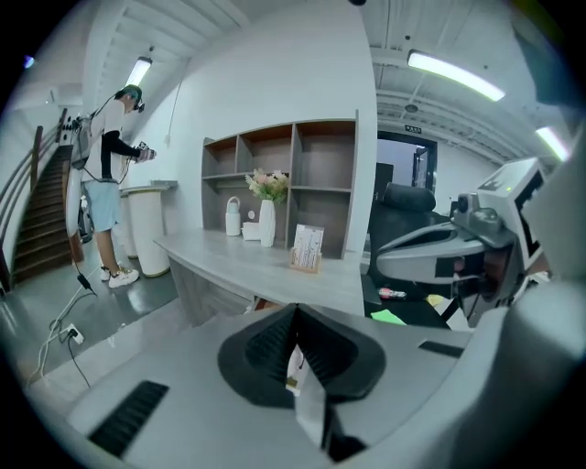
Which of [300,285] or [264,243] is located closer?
[300,285]

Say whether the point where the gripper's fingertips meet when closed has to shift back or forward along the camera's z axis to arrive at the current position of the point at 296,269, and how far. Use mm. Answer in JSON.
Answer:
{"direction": "forward", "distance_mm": 336}

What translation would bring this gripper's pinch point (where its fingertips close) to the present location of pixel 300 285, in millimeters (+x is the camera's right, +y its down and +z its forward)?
(10, 83, 254)

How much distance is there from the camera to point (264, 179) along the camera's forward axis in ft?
1.722

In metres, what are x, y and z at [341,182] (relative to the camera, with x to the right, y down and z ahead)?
(0.218, -0.241, 0.587)

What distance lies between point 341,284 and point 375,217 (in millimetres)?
594

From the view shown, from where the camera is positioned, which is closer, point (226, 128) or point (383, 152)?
point (226, 128)

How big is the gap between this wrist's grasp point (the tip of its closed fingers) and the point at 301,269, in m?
0.336

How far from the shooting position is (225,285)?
0.418 metres

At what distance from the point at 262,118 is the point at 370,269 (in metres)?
1.079

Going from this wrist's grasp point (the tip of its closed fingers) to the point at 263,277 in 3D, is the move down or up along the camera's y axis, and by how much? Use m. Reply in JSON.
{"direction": "down", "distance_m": 0.068}

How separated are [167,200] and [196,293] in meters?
1.128

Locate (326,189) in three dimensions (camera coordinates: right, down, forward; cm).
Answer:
(12.4, -17.8, 50.4)

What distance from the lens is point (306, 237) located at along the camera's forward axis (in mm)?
448

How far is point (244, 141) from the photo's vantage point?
2.022 ft

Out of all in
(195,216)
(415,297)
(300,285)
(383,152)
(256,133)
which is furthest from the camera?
(383,152)

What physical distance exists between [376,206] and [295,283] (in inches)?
28.48

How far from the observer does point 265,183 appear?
53.4 cm

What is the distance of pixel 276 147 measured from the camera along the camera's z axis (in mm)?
654

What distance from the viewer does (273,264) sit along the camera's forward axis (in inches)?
18.64

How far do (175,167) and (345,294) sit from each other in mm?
1671

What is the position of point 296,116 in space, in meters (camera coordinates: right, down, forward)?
(0.011, -0.607, 0.576)

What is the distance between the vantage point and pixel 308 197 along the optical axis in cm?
66.0

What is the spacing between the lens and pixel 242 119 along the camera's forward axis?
67.7cm

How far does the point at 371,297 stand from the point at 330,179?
1.722ft

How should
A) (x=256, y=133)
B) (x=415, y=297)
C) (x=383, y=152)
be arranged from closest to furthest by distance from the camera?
(x=256, y=133) < (x=415, y=297) < (x=383, y=152)
